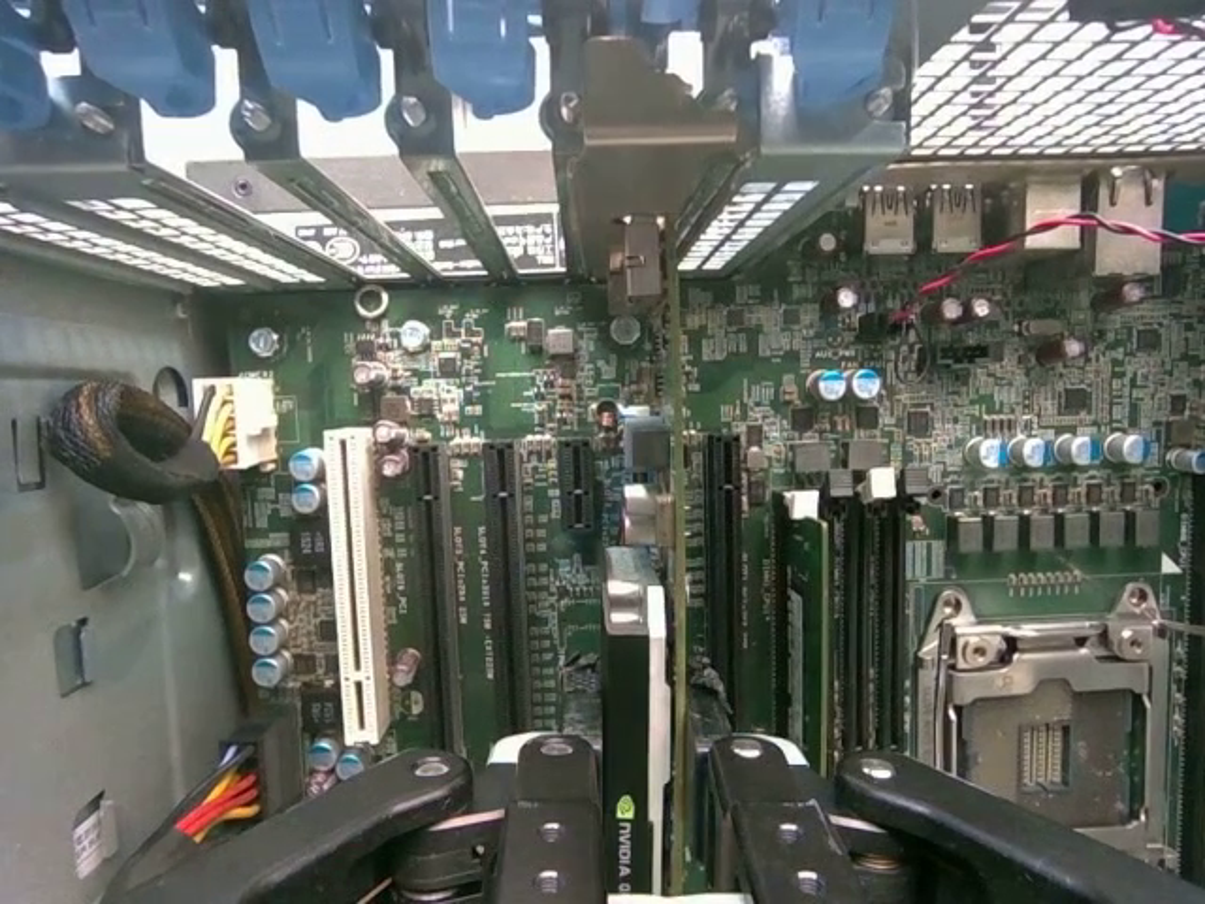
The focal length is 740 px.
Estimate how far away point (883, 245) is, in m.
0.192
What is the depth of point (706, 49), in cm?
9.6
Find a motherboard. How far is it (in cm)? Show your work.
Pixel: (934, 500)
Endpoints: (243, 484), (1190, 561)
Size in the image = √((1190 − 243)² + (561 − 484)²) = 950 px
True size ≈ 27.6 cm
Depth = focal length × true size ÷ size in the image = 740 × 27.6 ÷ 950 = 21.5 cm
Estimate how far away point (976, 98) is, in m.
0.134
